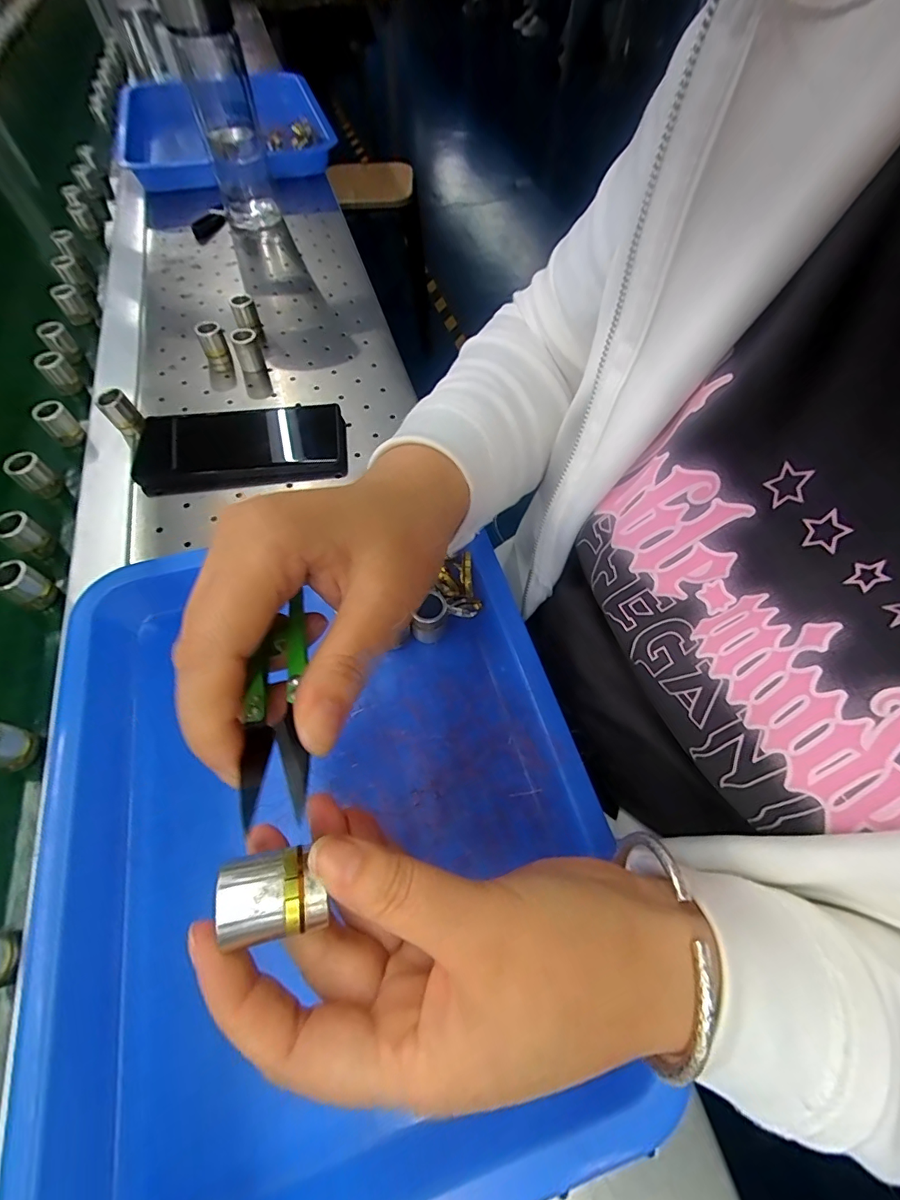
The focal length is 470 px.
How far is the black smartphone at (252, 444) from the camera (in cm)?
39.7
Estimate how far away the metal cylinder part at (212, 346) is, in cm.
45.6
